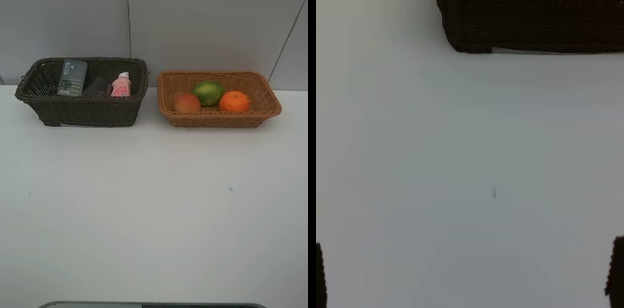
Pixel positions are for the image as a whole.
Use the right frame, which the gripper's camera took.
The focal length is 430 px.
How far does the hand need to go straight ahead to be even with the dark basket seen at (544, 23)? 40.0 cm.
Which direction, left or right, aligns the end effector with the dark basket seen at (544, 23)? Right.
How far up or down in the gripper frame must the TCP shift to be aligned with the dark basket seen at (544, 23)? 1.2 cm up.
